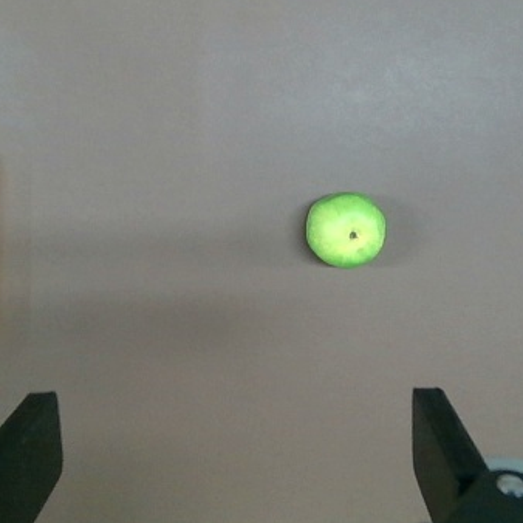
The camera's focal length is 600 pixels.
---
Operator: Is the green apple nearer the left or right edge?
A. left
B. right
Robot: B
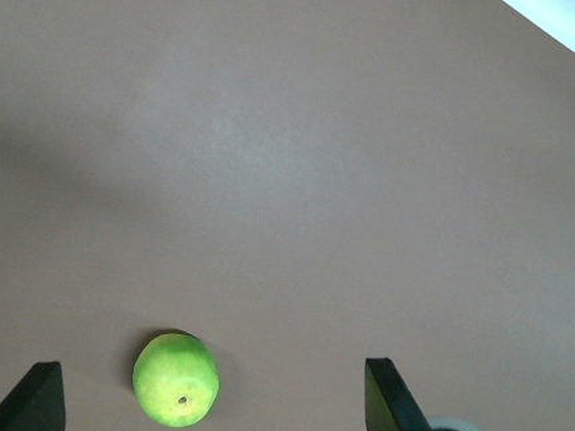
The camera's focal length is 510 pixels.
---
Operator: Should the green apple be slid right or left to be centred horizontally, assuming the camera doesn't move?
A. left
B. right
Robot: B
